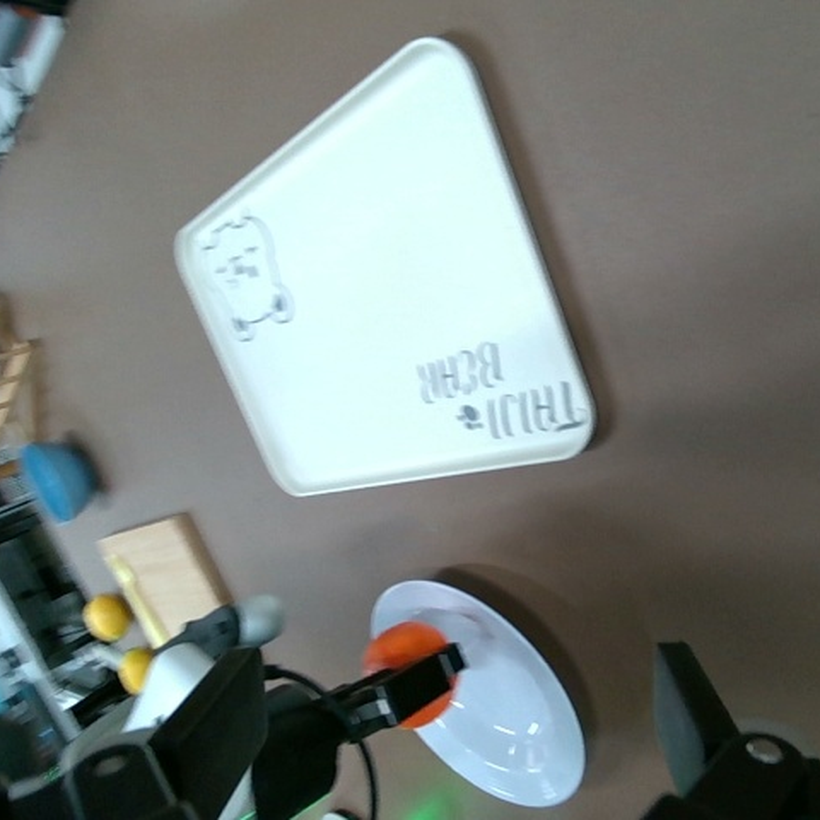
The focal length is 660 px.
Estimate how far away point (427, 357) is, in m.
0.48
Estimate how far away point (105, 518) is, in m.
1.06
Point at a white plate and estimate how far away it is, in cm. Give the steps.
Position in the image: (366, 277)
Edges: (310, 124), (437, 476)
Span in the image = sqrt((437 - 310)^2 + (476 - 124)^2) = 374 px
Physical span ≈ 27.0 cm
Distance from the camera = focal length * physical span / span in the image = 660 * 27.0 / 374 = 47.6 cm
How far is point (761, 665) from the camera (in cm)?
40.6
